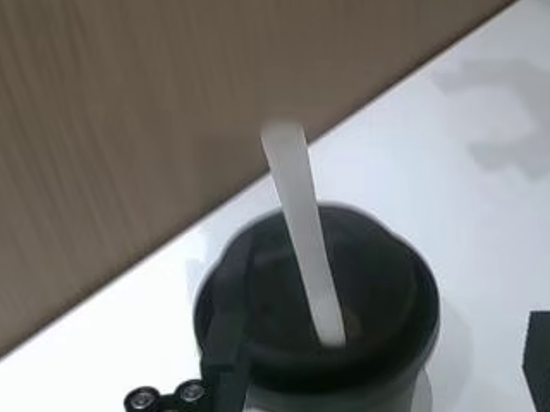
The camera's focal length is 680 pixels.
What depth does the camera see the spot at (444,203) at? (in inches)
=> The spot at (444,203) sits about 17.6 in away.
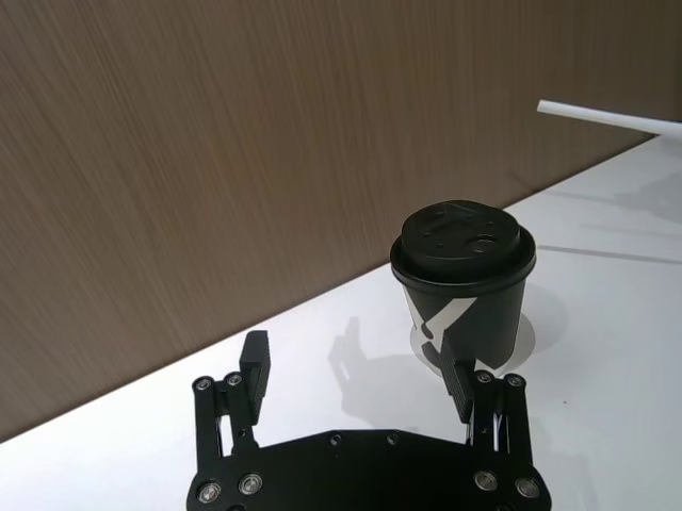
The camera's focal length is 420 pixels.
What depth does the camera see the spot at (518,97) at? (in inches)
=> The spot at (518,97) sits about 17.6 in away.
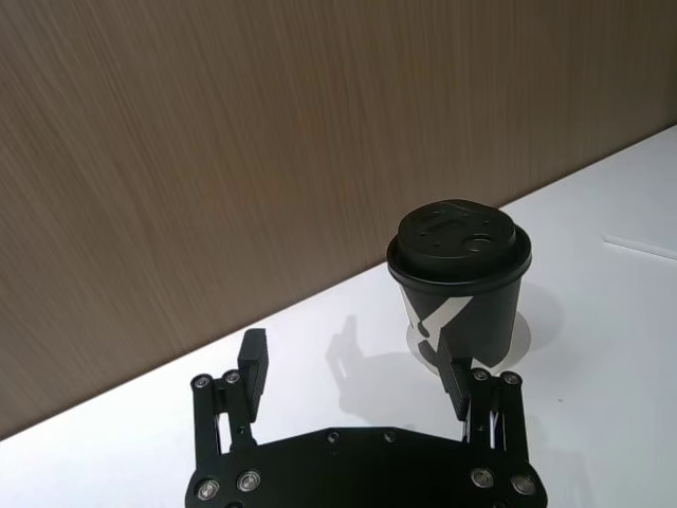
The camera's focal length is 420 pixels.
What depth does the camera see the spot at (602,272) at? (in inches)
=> The spot at (602,272) sits about 14.1 in away.
